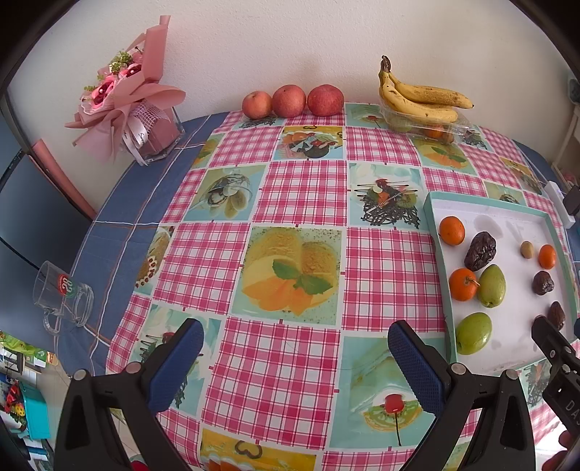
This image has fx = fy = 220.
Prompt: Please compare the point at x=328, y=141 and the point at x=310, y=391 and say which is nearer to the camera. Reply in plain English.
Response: Weighing the point at x=328, y=141 against the point at x=310, y=391 for camera distance, the nearer is the point at x=310, y=391.

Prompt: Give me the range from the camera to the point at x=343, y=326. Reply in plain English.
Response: The point at x=343, y=326 lies at roughly 0.212 m from the camera.

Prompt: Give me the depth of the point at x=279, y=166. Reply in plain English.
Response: The depth of the point at x=279, y=166 is 0.337 m.

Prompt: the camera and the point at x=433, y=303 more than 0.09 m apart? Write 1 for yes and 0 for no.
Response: 1

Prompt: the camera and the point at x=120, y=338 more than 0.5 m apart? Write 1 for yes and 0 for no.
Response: 0

